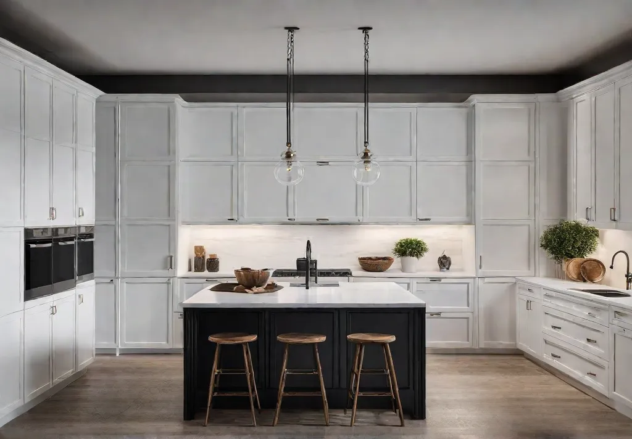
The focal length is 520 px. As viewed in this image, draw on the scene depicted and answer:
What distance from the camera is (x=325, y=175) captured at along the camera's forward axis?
5762 millimetres

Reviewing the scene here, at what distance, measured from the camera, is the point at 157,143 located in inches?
220

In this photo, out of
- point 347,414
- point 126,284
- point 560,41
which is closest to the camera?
point 347,414

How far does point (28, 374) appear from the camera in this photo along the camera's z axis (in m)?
3.87

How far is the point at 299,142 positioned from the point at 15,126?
2820mm

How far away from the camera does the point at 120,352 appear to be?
561 cm

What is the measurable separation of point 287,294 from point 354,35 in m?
2.29

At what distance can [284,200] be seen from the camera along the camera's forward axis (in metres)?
5.76

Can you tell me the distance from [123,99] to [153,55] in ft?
2.46

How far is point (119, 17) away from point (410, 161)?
3212 mm

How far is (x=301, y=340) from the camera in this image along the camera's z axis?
354 centimetres

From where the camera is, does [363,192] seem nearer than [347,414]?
No

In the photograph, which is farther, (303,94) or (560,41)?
(303,94)

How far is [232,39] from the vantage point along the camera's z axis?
461 centimetres

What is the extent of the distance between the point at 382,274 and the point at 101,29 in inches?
142

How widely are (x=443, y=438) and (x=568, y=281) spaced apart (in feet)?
8.23

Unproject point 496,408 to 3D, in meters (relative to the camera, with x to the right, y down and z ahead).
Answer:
(1.37, 1.44, 3.97)

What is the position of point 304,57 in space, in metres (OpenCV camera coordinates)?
(-0.11, -1.60, 5.13)

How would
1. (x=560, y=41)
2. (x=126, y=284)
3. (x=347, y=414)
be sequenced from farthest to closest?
1. (x=126, y=284)
2. (x=560, y=41)
3. (x=347, y=414)

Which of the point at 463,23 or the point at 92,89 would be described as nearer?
the point at 463,23

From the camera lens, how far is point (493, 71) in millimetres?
5617

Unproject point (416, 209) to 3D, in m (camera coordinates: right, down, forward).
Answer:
(1.11, -0.11, 5.75)

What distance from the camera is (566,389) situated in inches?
175
